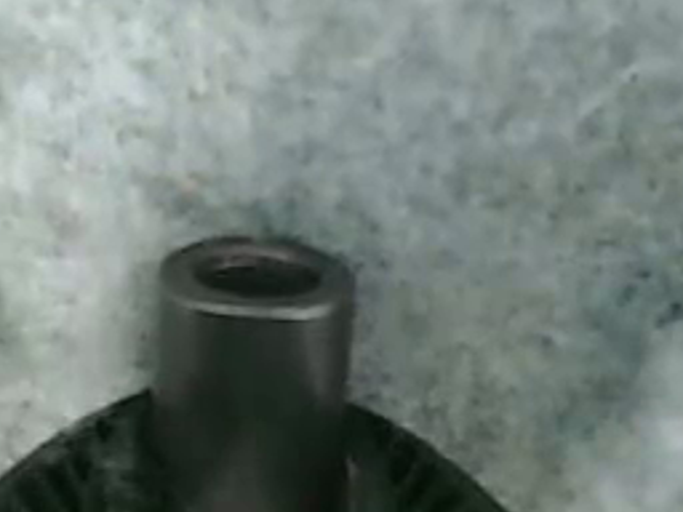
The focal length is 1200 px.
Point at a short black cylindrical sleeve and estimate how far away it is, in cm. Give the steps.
Position in the image: (252, 342)
Edge pixels: (157, 435), (341, 439)
Span in pixels = √((341 - 157)² + (439 - 435)²) = 184 px
True span ≈ 1.7 cm
Distance = focal length × true span / span in pixels = 1200 × 1.7 / 184 = 11.1 cm
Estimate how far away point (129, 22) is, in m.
0.11
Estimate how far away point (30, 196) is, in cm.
11.4
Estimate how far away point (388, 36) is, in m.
0.11
